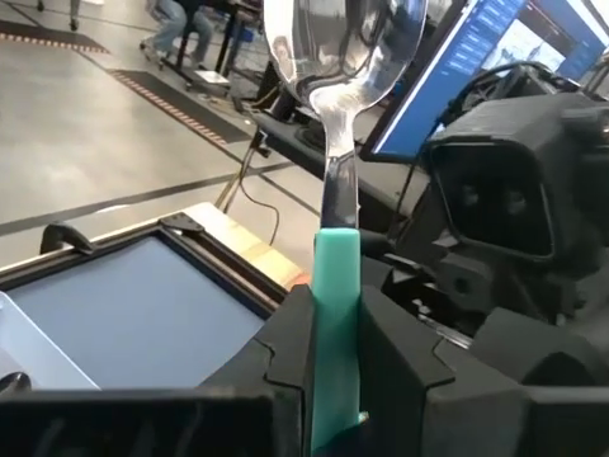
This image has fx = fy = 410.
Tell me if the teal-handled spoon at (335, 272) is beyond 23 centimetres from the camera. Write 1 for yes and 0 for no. 0
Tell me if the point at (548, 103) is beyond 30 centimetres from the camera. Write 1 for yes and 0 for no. 0
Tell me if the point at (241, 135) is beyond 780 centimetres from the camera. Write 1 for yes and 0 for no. 0
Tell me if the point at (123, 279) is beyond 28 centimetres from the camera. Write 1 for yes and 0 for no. 1
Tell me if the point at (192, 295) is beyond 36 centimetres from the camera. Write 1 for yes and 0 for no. 1
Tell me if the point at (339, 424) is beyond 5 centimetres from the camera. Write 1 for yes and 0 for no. 1
